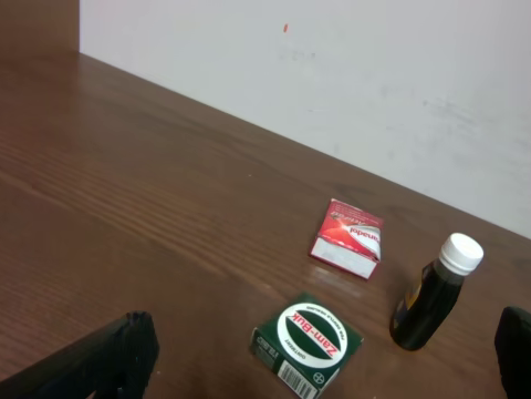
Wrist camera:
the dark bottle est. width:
3 cm.
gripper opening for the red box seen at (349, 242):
7 cm.
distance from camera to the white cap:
28 cm.
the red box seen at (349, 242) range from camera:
37 cm.
